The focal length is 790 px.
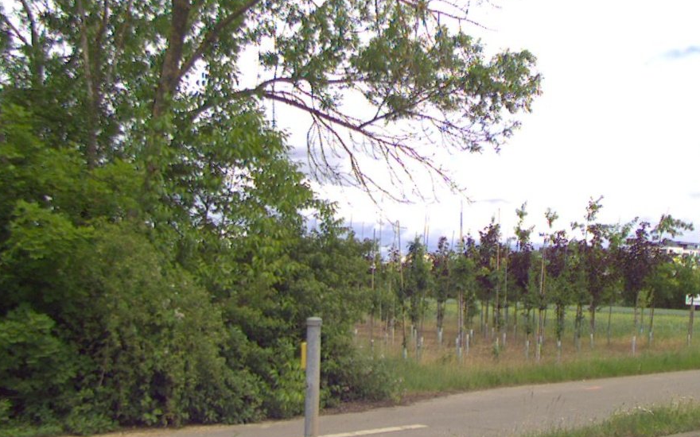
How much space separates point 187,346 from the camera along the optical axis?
10082 millimetres

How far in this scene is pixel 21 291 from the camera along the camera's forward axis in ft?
31.9

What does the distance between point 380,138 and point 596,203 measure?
22340mm

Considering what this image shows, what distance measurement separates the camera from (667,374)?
20.1 metres

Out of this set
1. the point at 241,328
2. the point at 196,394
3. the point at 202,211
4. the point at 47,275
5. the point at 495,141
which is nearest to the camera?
the point at 47,275

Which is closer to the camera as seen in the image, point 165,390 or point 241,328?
point 165,390

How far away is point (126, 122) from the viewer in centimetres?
1310

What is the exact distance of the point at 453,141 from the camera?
1400cm

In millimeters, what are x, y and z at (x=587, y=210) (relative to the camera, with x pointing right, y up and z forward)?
(10483, 297, 34691)

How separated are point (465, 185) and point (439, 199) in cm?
69

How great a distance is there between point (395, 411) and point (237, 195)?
4320mm

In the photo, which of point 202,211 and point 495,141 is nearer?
point 202,211

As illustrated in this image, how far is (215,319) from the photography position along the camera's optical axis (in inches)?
409

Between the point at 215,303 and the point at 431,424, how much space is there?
3.49 metres

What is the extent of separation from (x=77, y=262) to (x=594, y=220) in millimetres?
25777

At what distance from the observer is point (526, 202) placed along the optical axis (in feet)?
124

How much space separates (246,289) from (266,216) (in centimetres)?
244

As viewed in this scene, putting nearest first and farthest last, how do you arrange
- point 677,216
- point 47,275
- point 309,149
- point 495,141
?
point 47,275, point 495,141, point 309,149, point 677,216

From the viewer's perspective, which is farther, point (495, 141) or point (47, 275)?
point (495, 141)

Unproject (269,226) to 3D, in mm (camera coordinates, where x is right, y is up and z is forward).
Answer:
(-1177, -125, 11684)

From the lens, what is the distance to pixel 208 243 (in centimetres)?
1286

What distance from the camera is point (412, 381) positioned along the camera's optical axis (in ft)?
50.4

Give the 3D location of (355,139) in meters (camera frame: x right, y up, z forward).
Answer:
(0.14, 1.61, 17.16)
